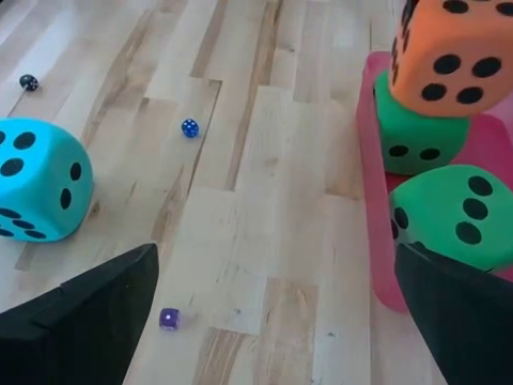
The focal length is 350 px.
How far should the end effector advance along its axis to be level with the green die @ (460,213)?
0.123 meters
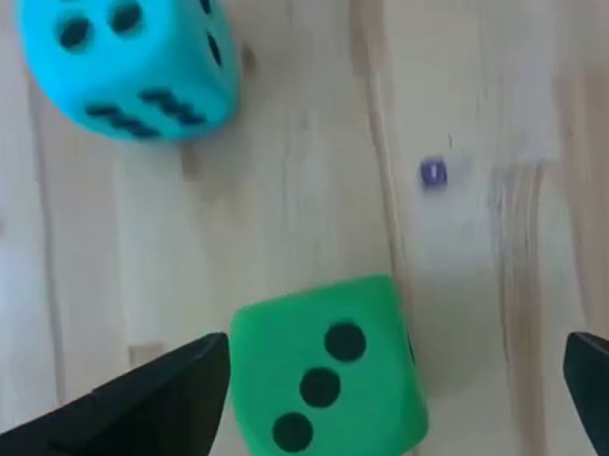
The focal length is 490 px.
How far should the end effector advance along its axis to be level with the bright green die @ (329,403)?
0.070 meters
